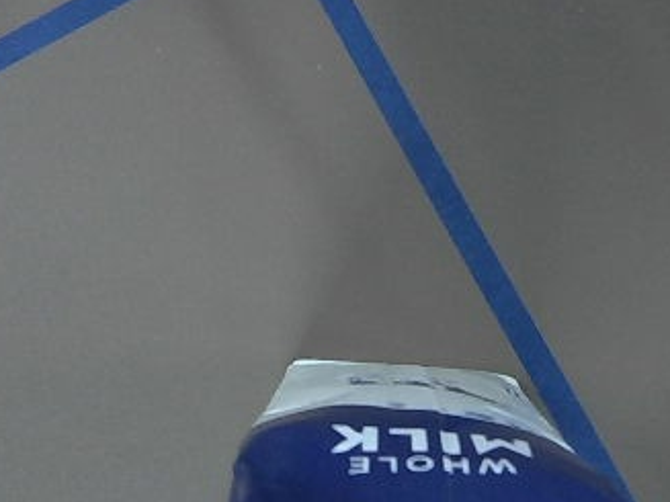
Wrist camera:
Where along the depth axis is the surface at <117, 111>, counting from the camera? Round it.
32 cm
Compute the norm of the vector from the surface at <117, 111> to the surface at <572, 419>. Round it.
18 cm
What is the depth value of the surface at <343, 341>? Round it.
31 cm
